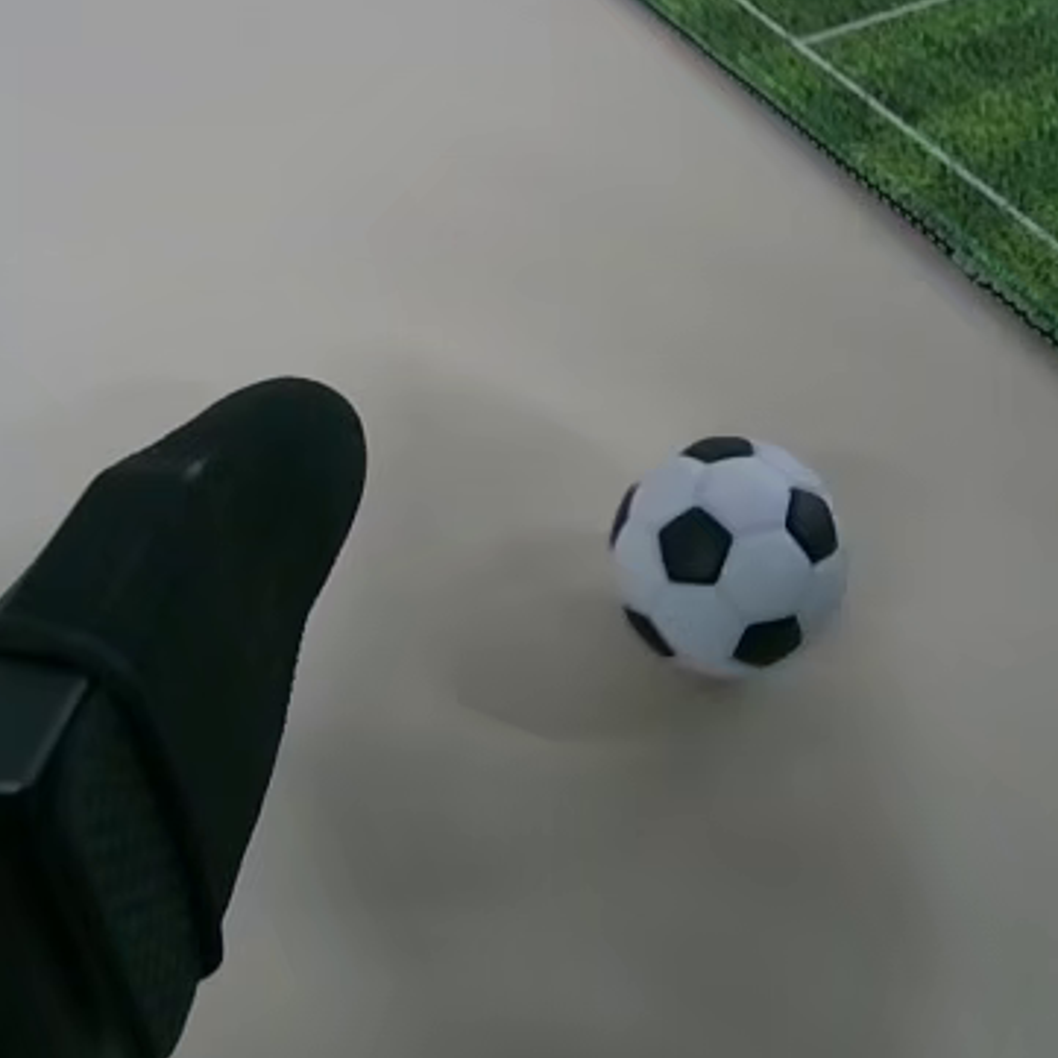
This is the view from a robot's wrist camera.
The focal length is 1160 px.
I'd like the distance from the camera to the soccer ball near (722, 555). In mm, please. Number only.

109

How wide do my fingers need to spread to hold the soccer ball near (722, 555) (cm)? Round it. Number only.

2

